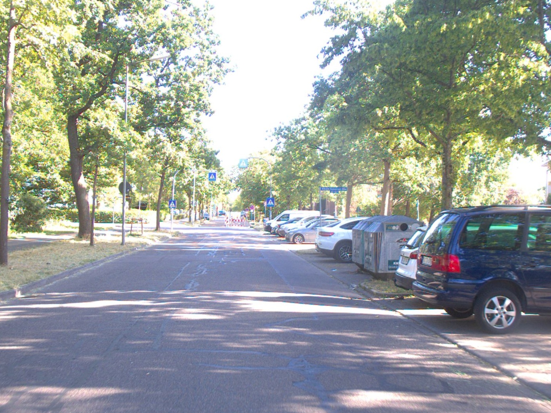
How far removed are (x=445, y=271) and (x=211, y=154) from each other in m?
43.5

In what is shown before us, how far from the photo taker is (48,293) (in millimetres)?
13435

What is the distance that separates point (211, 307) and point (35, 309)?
304cm

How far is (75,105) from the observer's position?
110ft

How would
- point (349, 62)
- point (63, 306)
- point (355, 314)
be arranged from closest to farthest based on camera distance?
point (355, 314), point (63, 306), point (349, 62)

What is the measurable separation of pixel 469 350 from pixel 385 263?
26.7 feet

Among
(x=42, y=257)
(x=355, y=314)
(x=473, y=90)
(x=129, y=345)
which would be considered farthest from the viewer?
(x=42, y=257)

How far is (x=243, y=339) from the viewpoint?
313 inches

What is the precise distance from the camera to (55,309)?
10786 mm

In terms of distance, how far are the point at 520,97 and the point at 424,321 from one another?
5.27 meters

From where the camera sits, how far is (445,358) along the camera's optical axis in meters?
7.26

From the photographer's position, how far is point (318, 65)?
14.8 m

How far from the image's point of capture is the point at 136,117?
34563 mm

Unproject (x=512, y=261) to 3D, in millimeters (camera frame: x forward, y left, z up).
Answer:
(9115, -3332, -739)

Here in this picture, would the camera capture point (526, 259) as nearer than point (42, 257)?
Yes

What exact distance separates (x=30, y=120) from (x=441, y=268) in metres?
39.3

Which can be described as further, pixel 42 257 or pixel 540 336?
pixel 42 257

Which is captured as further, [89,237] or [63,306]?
[89,237]

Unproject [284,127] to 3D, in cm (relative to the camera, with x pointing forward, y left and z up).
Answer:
(5189, -74, 610)

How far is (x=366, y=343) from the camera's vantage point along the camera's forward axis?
26.4 feet

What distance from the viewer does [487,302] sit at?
910 cm

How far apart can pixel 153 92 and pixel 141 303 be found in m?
22.1

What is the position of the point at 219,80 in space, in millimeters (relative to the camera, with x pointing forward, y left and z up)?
(36431, 3237, 6885)
